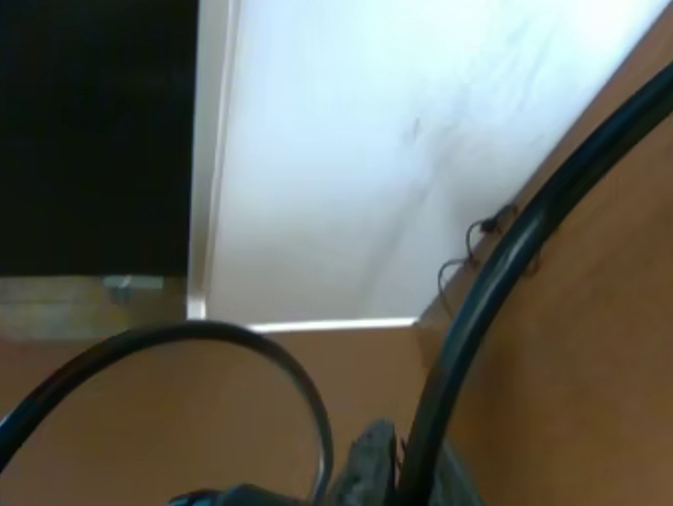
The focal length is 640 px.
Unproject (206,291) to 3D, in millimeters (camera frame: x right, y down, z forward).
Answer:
(-182, 53, 947)

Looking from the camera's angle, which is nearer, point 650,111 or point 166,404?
point 650,111

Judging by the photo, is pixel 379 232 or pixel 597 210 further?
pixel 379 232

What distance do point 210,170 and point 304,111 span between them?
138 millimetres

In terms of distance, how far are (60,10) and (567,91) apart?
3.468ft

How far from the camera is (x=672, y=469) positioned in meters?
0.521

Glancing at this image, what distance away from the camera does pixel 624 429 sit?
0.582 m

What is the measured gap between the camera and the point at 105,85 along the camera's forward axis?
1.235m

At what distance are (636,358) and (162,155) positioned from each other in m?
0.902

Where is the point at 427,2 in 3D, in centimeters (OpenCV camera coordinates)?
(7.5, -20.6, 51.2)

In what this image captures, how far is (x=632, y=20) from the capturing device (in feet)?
1.775

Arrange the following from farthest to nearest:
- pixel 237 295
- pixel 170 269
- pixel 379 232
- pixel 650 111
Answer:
pixel 170 269 > pixel 237 295 > pixel 379 232 > pixel 650 111

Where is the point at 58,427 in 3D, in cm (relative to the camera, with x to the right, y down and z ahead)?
(-38.2, 24.1, 95.2)

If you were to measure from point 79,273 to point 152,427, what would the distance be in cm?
28.7

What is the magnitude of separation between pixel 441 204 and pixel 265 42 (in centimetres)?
33.7

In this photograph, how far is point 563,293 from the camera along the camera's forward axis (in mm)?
682

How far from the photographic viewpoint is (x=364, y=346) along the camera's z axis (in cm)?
109.1

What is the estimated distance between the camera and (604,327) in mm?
611

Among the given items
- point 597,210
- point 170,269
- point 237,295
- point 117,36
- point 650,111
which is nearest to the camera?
point 650,111

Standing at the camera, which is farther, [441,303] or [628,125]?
[441,303]

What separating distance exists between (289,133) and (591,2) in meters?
0.310

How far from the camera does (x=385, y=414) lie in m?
1.049

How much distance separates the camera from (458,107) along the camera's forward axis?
0.632m
